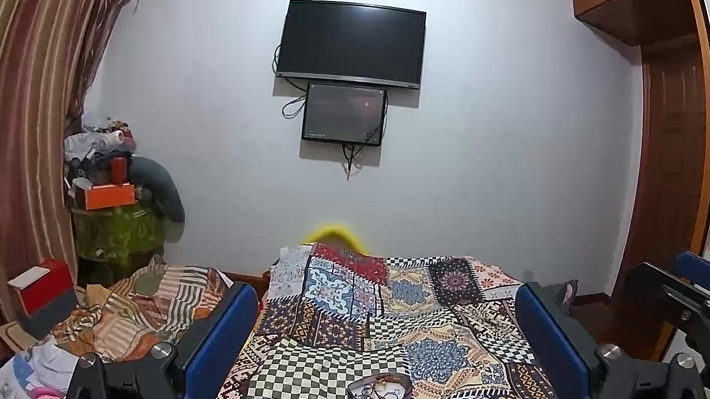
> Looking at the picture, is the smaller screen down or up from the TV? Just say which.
Down.
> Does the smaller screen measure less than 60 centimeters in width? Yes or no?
Yes.
